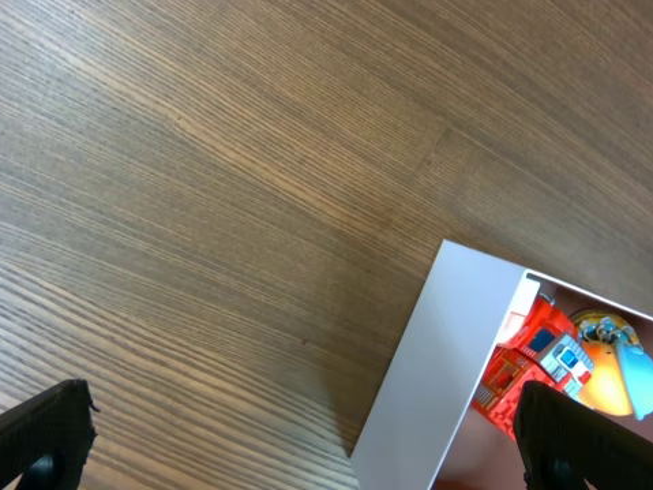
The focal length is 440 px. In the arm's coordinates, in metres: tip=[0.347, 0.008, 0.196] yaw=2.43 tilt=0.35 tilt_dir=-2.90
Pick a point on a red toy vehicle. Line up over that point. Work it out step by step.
Red toy vehicle: at (543, 355)
Spot straight below the gripper: (241, 243)
Error right in the image ≈ 0.188 m
Error up in the image ≈ -0.068 m
Image right, in the arm's axes = (cos(yaw), sin(yaw)) = (cos(2.43), sin(2.43)) = (-0.757, 0.653)
Image up, in the arm's axes = (-sin(yaw), cos(yaw)) = (-0.653, -0.757)
Move = error right × image right + error up × image up = 0.188 × (-0.757, 0.653) + (-0.068) × (-0.653, -0.757) = (-0.098, 0.174) m
Target = tip + move = (0.347, 0.008) + (-0.098, 0.174) = (0.249, 0.182) m
Length of the move = √((-0.098)² + 0.174²) = 0.200 m
Lined up before moving (within 0.02 m)? 0.200 ≥ 0.02, so no
